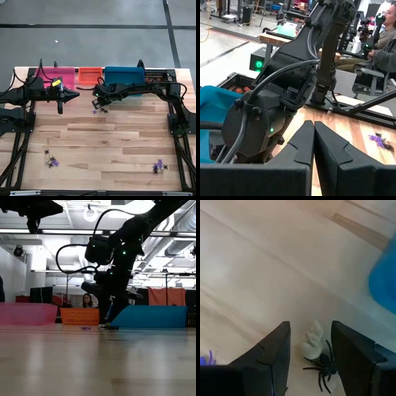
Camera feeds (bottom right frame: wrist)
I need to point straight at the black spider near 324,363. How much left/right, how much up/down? Move 0.01 metres right and 0.03 metres down.
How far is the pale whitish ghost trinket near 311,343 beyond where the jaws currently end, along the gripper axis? Something like 0.01 metres.
